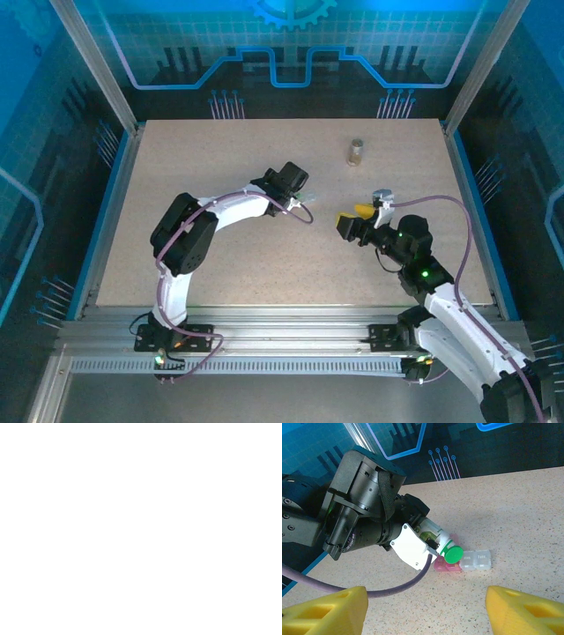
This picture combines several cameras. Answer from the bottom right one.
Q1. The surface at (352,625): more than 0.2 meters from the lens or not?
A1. No

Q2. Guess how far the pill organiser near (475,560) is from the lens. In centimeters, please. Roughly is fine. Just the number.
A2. 33

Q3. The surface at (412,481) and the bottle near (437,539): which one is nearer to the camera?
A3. bottle near (437,539)

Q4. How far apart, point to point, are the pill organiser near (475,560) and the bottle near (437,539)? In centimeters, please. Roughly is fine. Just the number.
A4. 9

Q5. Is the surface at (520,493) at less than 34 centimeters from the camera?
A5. No

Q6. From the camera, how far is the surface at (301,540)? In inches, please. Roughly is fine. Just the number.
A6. 7

